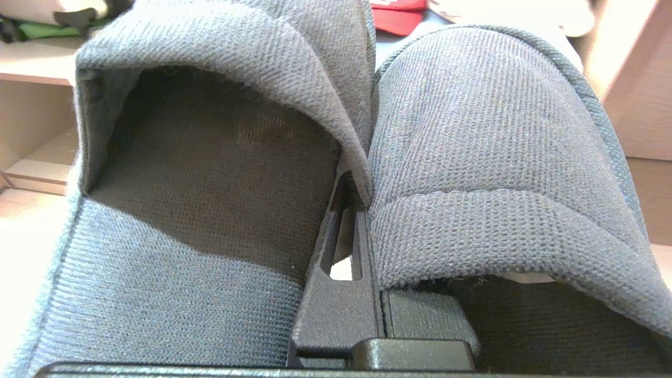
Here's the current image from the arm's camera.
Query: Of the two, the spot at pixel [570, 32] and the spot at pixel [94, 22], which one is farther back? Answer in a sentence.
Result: Comparing the spot at pixel [94, 22] and the spot at pixel [570, 32], the more distant object is the spot at pixel [94, 22].
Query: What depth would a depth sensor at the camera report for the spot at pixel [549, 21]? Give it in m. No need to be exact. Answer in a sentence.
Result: Looking through the camera, the spot at pixel [549, 21] is about 0.62 metres away.
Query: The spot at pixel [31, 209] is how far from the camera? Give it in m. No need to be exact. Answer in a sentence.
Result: The spot at pixel [31, 209] sits 1.07 metres from the camera.
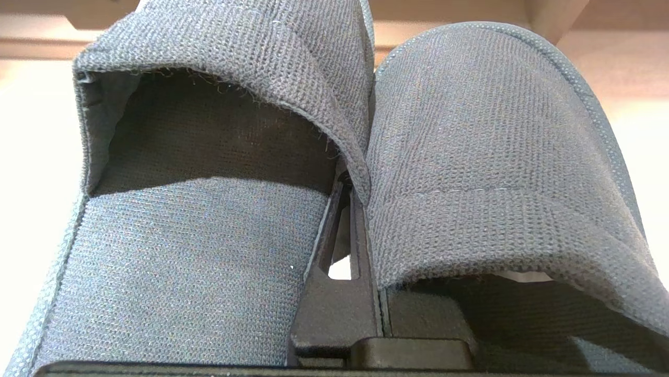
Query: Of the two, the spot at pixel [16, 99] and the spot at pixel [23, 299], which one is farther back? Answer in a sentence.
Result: Comparing the spot at pixel [23, 299] and the spot at pixel [16, 99], the more distant object is the spot at pixel [16, 99].
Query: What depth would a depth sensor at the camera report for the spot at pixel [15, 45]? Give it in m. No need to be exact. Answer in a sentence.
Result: Looking through the camera, the spot at pixel [15, 45] is about 0.84 metres away.
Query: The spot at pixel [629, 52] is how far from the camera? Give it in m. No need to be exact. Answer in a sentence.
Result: The spot at pixel [629, 52] sits 0.83 metres from the camera.
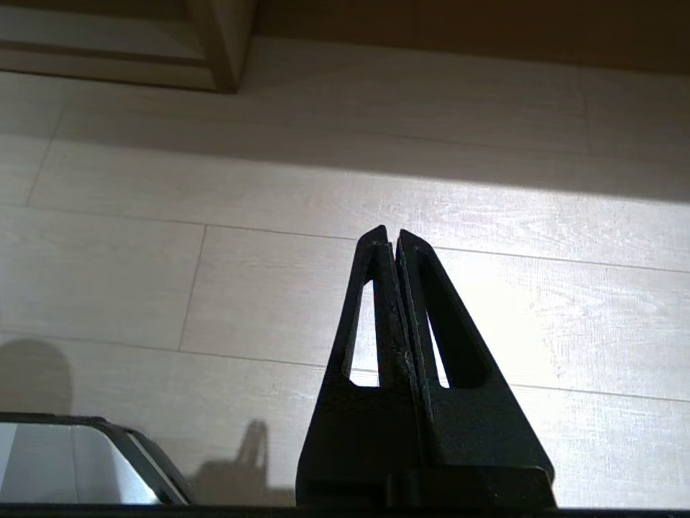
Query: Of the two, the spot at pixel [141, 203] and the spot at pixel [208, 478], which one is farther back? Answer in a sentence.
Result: Comparing the spot at pixel [208, 478] and the spot at pixel [141, 203], the more distant object is the spot at pixel [141, 203].
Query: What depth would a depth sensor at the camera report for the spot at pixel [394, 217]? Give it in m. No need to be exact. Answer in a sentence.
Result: Looking through the camera, the spot at pixel [394, 217] is about 0.75 metres away.
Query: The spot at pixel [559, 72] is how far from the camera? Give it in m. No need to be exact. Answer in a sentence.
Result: The spot at pixel [559, 72] sits 0.85 metres from the camera.
